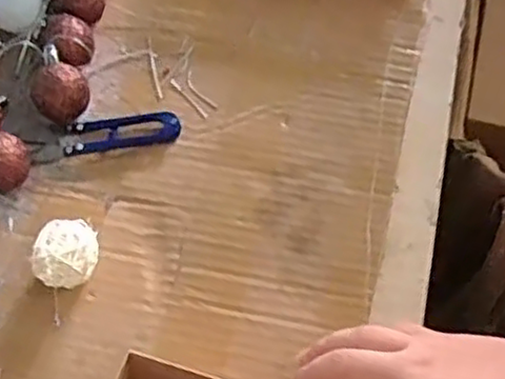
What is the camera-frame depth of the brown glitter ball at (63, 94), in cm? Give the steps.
Edge pixels: (60, 61), (60, 127)
Real size parallel to the image plane ≈ 4.4 cm
Size in pixels = 127 - 61 = 66 px
Focal length ≈ 730 px
Depth = focal length · real size / size in pixels = 730 · 4.4 / 66 = 48.7 cm
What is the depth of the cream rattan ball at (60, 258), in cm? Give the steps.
Edge pixels: (64, 219), (64, 289)
Real size parallel to the image plane ≈ 4.3 cm
Size in pixels = 289 - 219 = 70 px
Depth = focal length · real size / size in pixels = 730 · 4.3 / 70 = 44.8 cm
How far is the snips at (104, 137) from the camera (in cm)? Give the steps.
Edge pixels: (29, 147), (181, 124)
Real size parallel to the image plane ≈ 10.4 cm
Size in pixels = √((181 - 29)² + (147 - 124)²) = 154 px
Depth = focal length · real size / size in pixels = 730 · 10.4 / 154 = 49.3 cm
